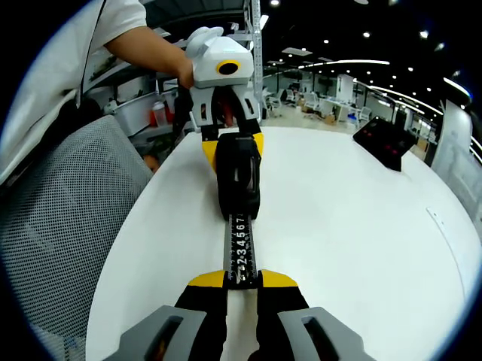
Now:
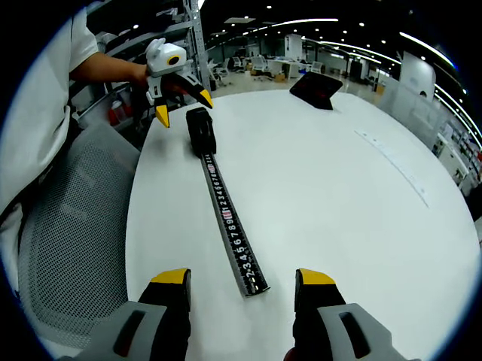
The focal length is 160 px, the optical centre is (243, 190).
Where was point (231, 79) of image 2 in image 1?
[282, 111]
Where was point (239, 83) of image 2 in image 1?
[289, 117]
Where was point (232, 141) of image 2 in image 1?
[280, 200]
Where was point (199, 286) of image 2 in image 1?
out of view
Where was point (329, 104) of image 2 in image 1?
[399, 164]
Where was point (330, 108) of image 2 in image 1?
[399, 170]
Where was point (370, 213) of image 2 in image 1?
out of view
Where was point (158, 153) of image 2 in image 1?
[170, 186]
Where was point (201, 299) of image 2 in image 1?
out of view
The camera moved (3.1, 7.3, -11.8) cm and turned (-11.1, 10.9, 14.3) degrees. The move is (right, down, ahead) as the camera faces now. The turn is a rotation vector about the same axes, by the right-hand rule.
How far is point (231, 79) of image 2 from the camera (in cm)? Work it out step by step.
Match in image 1: (282, 111)
Lens distortion: too large to triangulate
Estimated depth ≈ 376.1 cm
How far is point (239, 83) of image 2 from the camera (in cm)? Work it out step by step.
Match in image 1: (289, 117)
Lens distortion: too large to triangulate
Estimated depth ≈ 330.8 cm
